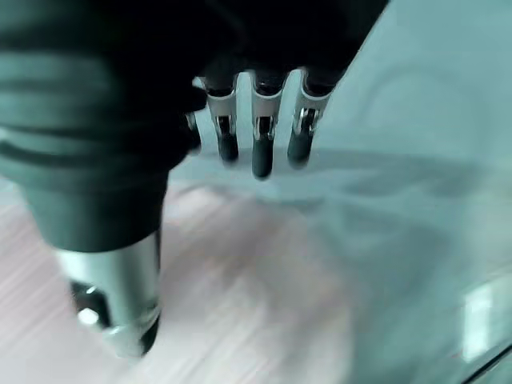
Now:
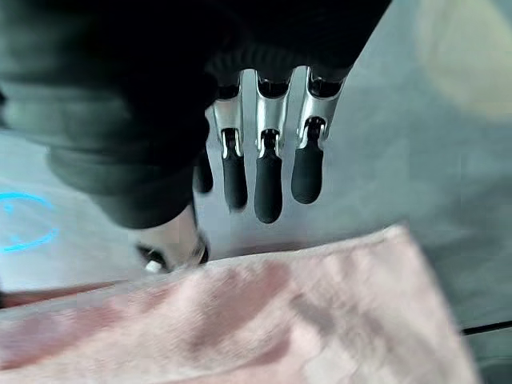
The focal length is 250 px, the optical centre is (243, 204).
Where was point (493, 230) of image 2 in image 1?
[397, 285]
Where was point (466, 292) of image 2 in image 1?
[402, 363]
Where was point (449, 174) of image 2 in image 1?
[327, 238]
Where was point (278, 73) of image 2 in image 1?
on the gripper
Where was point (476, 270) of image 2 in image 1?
[401, 335]
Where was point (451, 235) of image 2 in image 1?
[358, 303]
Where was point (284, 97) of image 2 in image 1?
on the gripper
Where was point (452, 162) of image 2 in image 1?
[325, 225]
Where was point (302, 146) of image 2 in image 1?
moved
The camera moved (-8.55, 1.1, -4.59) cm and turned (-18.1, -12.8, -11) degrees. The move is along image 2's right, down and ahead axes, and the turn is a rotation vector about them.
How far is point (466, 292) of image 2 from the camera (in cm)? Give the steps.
Match in image 1: (402, 363)
Lens distortion: small
With the camera's turn undone = (402, 363) rotated by (18.1, 12.8, 11) degrees = (430, 314)
Shift in x = 430 - 466 = -36 px
Pixels from centre = 430 - 243 = 187 px
Depth = (focal length * move right - pixels from centre * move ahead) / shift = (250 * (-8.55) - 187 * (-4.59)) / (-36) = (-2137.5 - (-858.33)) / (-36) = -1279.17 / (-36) = 35.5 cm
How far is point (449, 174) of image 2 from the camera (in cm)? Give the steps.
Match in image 1: (327, 238)
Lens distortion: small
With the camera's turn undone = (327, 238) rotated by (18.1, 12.8, 11) degrees = (394, 181)
Shift in x = 394 - 449 = -55 px
Pixels from centre = 394 - 243 = 151 px
Depth = (focal length * move right - pixels from centre * move ahead) / shift = (250 * (-8.55) - 151 * (-4.59)) / (-55) = (-2137.5 - (-693.09)) / (-55) = -1444.41 / (-55) = 26.3 cm
